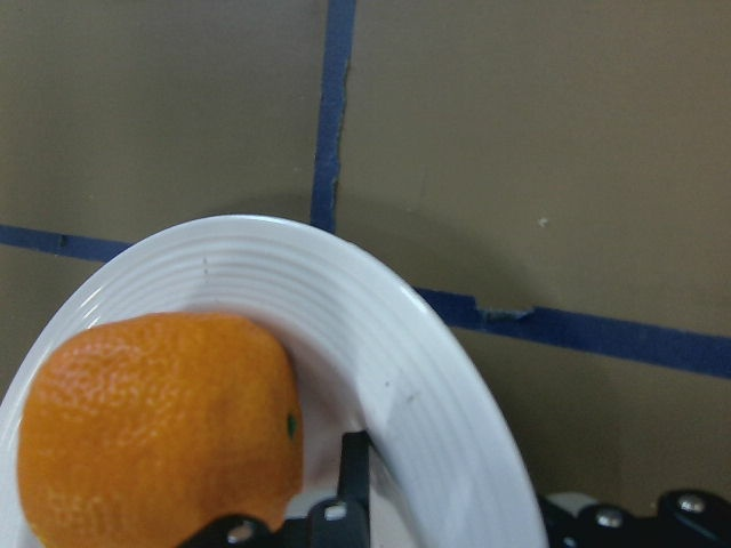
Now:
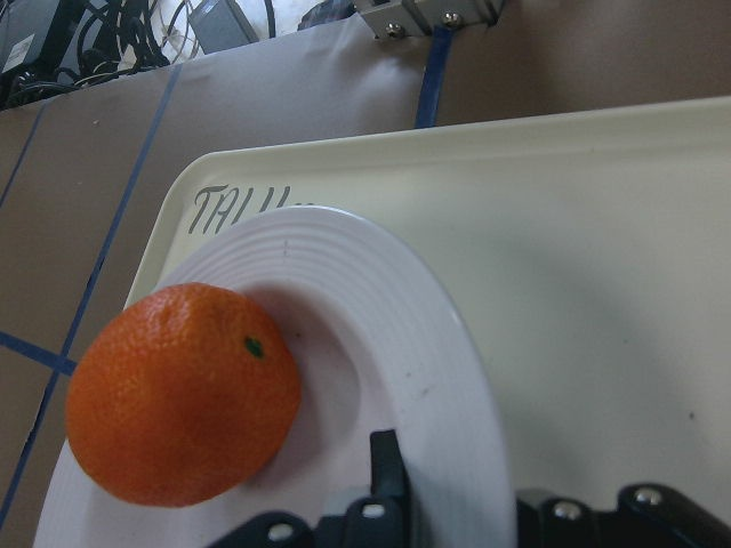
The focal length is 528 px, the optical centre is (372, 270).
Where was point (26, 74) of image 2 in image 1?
out of view
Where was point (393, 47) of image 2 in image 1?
out of view
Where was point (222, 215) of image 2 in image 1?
out of view
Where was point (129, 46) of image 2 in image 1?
out of view
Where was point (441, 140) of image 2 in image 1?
out of view
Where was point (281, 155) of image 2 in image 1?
out of view
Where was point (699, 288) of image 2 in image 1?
out of view
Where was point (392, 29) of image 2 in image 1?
out of view
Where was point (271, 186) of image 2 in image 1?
out of view
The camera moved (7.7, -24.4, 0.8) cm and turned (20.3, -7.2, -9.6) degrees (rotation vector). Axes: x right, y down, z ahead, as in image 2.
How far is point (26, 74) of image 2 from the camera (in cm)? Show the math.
In image 1: out of view, so can't triangulate
Estimated depth ≈ 69.5 cm
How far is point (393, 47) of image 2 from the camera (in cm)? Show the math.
In image 1: out of view, so can't triangulate
Estimated depth ≈ 27.3 cm
